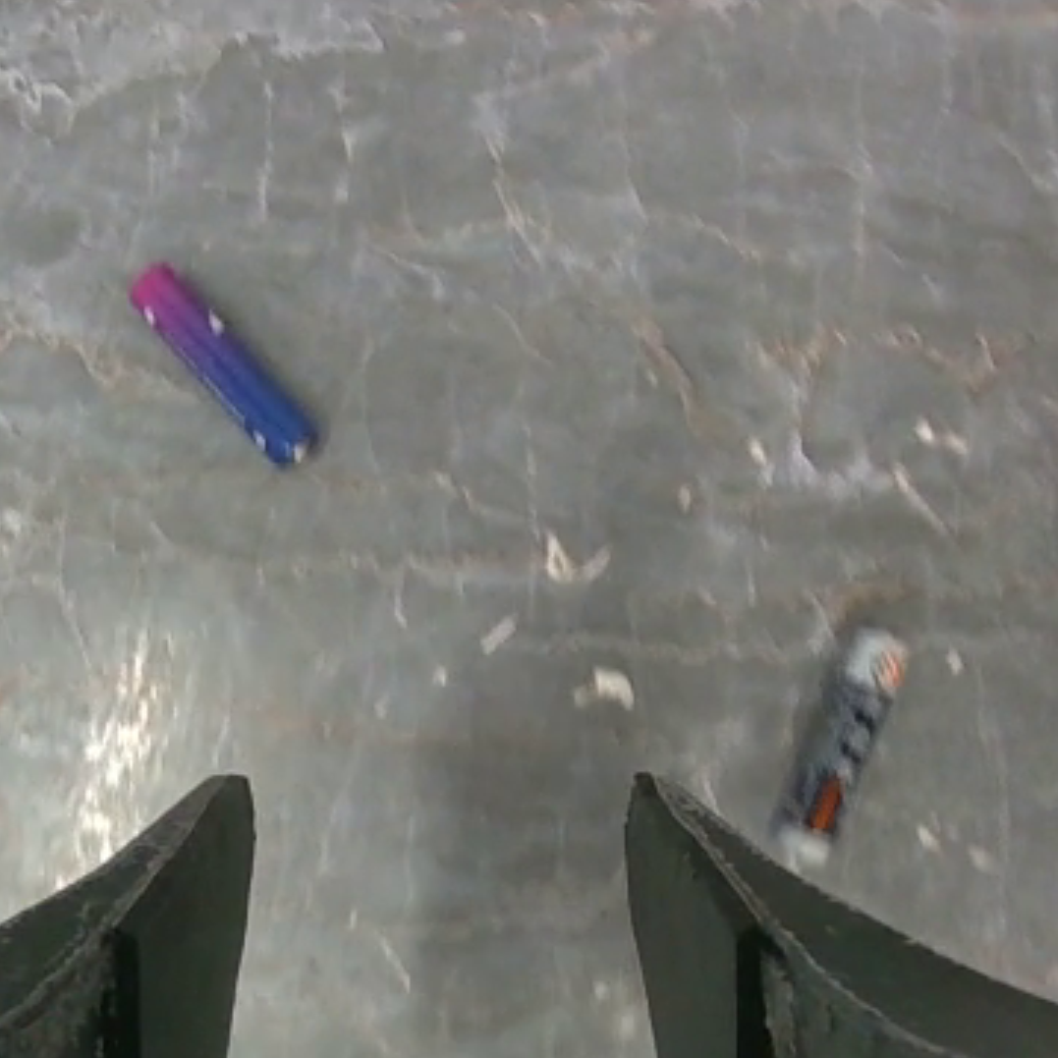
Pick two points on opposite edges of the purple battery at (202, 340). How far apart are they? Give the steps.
Actual span ≈ 4.5 cm
Edges: (143, 274), (306, 456)
Span in the image = √((306 − 143)² + (456 − 274)²) = 244 px
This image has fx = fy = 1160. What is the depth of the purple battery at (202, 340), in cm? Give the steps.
Depth = focal length × actual span ÷ span in the image = 1160 × 4.5 ÷ 244 = 21.4 cm
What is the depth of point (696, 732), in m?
0.213
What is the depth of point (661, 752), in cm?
21.4
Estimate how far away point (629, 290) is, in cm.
21.5
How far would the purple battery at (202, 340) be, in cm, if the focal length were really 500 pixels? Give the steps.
Depth = focal length × actual span ÷ span in the image = 500 × 4.5 ÷ 244 = 9.2 cm
